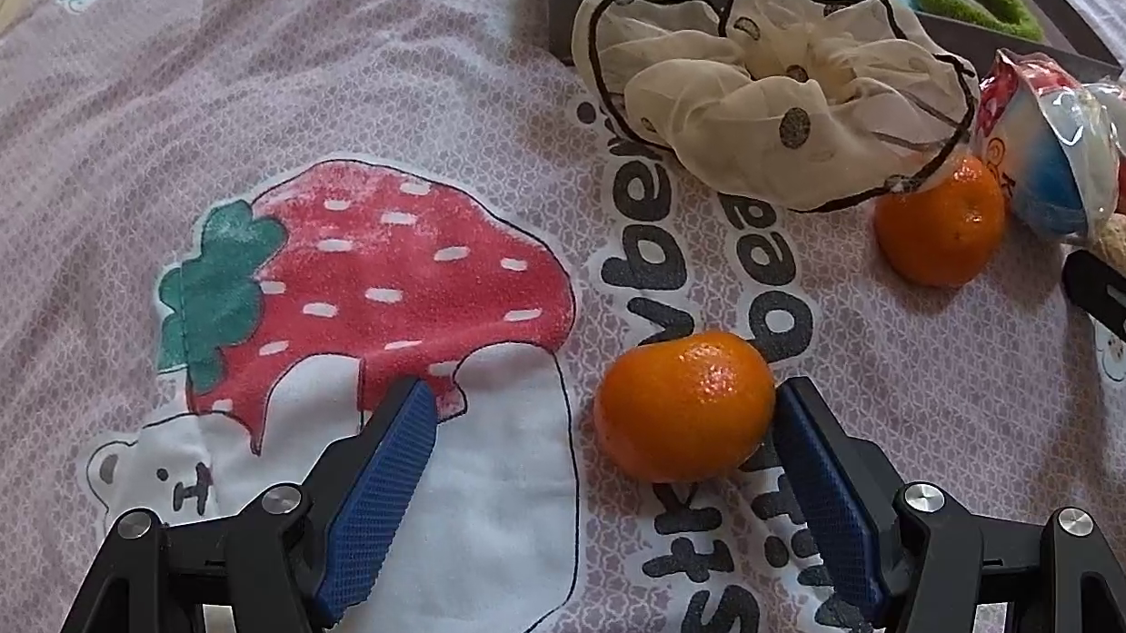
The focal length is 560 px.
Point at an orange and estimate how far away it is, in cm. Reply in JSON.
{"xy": [684, 404], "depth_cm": 10.2}
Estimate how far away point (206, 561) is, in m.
0.057
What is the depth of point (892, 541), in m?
0.066
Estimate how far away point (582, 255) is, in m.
0.143
